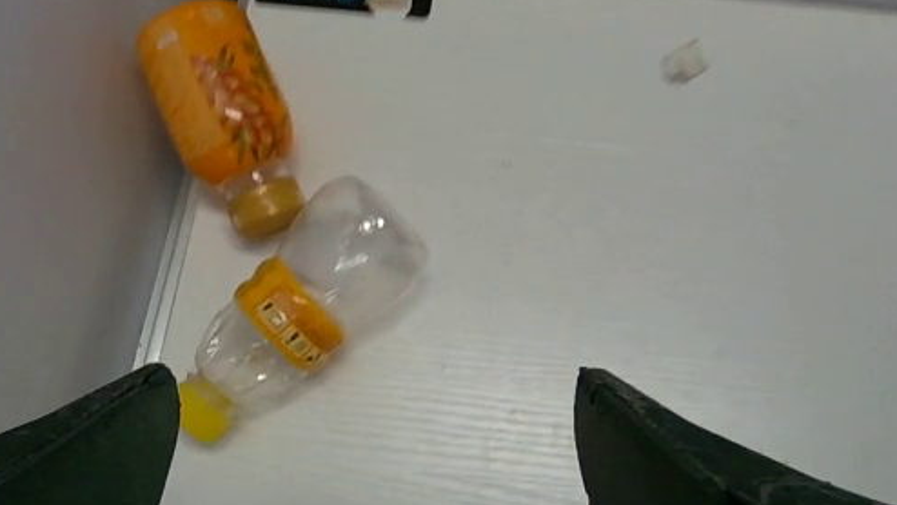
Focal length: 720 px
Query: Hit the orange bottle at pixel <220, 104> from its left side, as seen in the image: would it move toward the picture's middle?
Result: yes
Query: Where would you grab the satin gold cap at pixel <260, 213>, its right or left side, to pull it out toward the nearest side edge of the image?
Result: left
